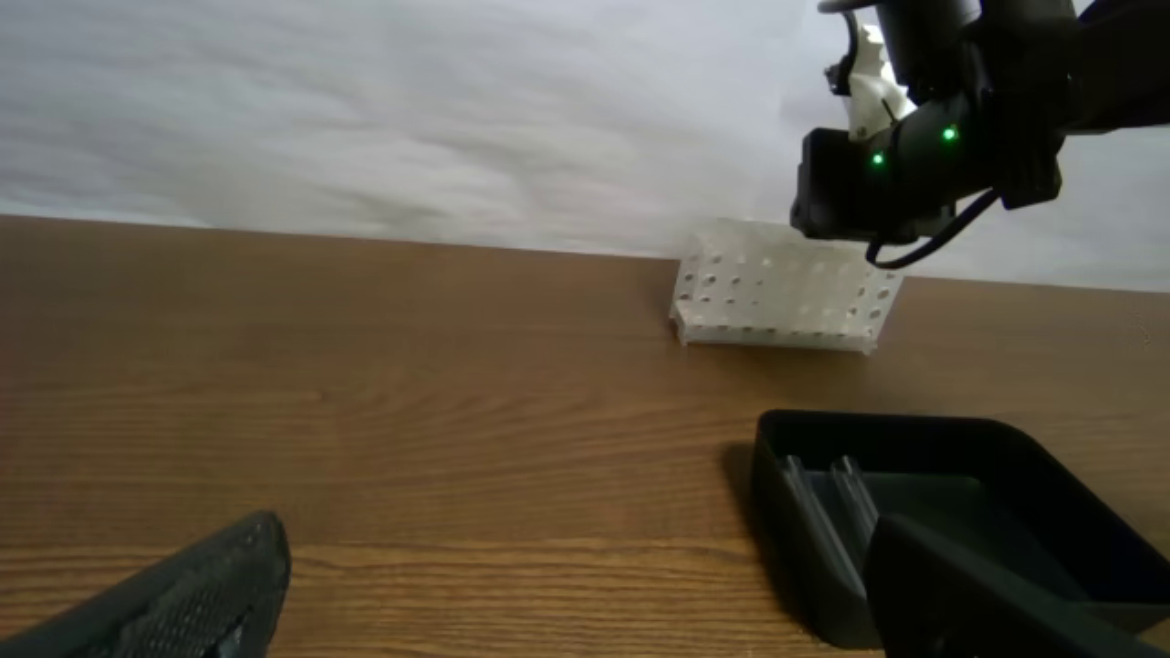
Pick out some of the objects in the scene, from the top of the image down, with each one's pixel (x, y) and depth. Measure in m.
white perforated rack: [737, 282], 0.475 m
black plastic tray: [988, 487], 0.380 m

